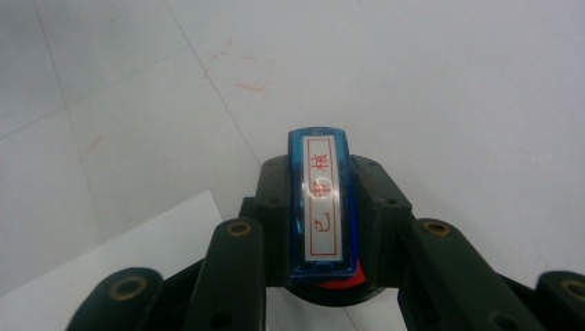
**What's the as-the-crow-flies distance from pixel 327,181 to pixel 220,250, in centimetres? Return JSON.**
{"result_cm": 3.8}

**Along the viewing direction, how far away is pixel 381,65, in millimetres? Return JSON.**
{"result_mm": 186}

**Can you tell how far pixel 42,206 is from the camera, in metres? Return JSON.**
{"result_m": 0.171}

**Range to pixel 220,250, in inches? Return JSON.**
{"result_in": 2.5}

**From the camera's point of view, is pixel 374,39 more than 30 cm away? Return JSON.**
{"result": false}

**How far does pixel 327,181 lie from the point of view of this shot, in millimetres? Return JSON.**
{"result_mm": 87}

